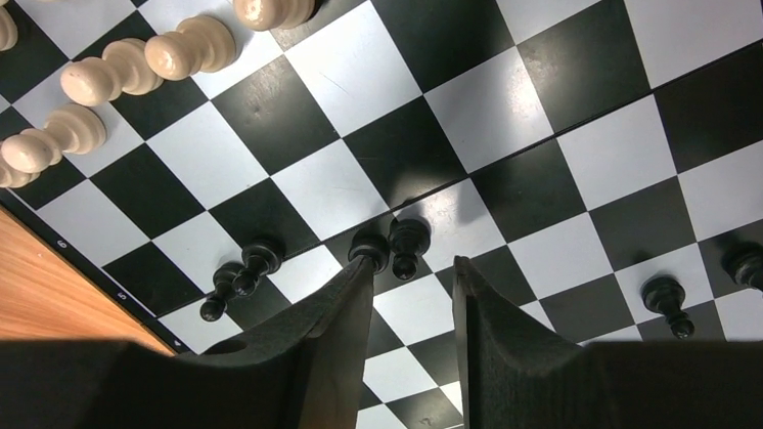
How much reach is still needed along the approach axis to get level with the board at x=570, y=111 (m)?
Approx. 0.032 m
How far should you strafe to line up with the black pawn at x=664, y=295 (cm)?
Right by 9.6 cm
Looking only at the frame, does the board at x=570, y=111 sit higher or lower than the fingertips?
Higher
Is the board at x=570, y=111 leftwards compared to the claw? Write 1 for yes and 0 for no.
0
